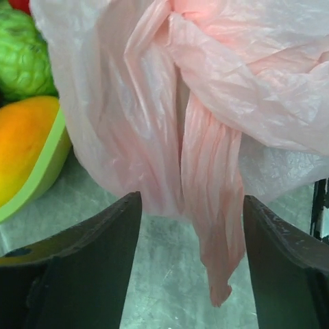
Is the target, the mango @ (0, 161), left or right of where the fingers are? left
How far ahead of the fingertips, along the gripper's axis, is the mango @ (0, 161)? 5.1 cm
